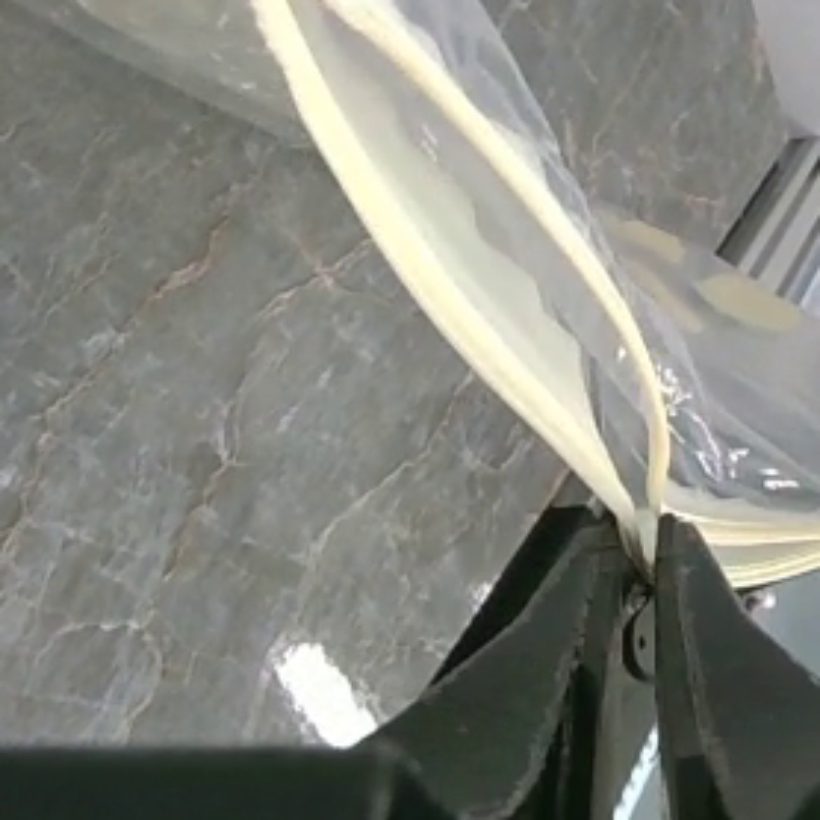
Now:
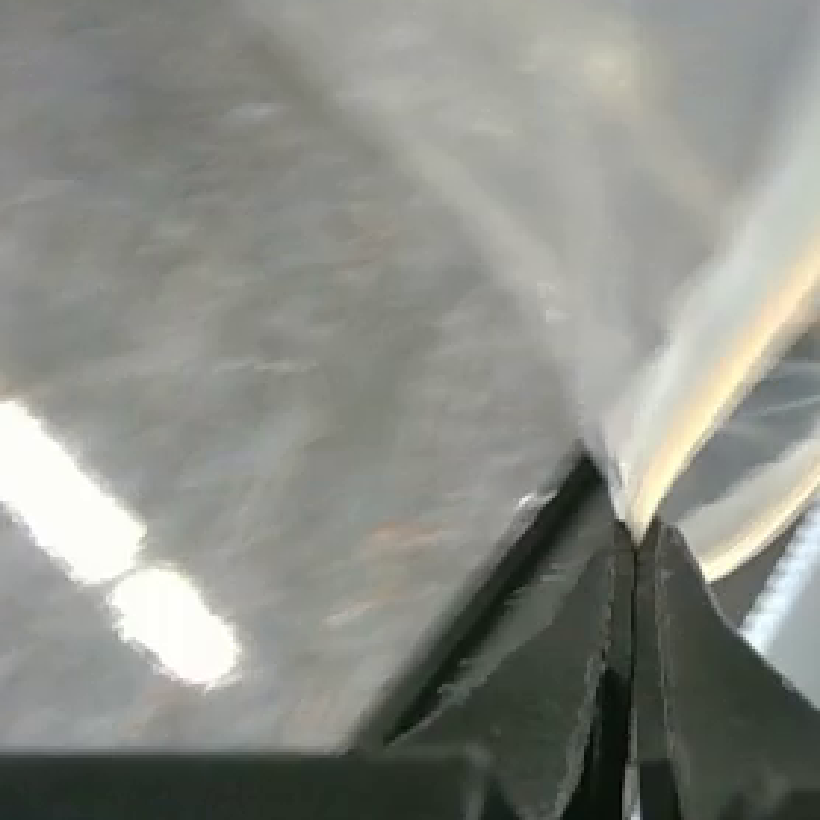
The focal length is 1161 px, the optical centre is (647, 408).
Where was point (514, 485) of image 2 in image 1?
hidden
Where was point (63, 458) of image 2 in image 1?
out of view
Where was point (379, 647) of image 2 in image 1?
out of view
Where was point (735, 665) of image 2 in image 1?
on the gripper
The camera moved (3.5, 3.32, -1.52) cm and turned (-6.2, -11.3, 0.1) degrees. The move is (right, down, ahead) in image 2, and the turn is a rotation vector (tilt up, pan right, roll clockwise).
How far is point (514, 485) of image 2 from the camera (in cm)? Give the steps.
In image 1: hidden, so can't triangulate
Depth: about 41.1 cm
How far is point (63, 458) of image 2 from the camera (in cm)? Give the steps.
In image 1: out of view, so can't triangulate
Depth: about 29.0 cm
